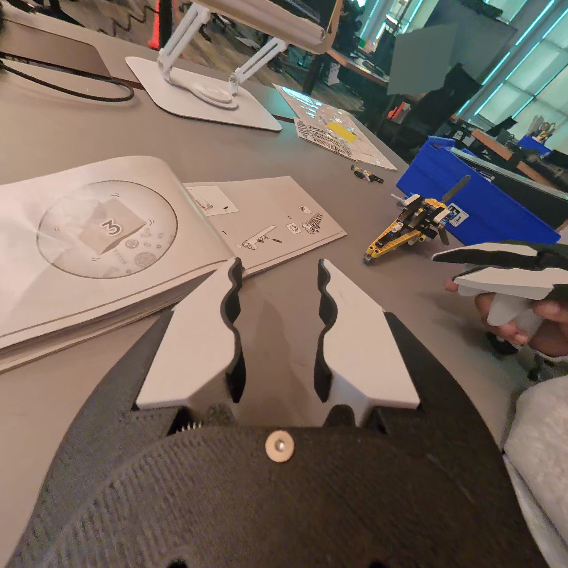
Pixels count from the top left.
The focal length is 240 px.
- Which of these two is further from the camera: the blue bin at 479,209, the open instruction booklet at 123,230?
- the blue bin
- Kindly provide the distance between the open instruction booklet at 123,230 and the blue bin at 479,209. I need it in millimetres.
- 561 mm
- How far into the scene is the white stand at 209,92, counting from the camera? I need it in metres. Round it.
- 0.39 m
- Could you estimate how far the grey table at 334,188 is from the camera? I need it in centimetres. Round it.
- 40 cm
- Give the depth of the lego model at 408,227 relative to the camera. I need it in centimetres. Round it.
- 32 cm
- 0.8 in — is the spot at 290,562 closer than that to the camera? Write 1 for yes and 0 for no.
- 0
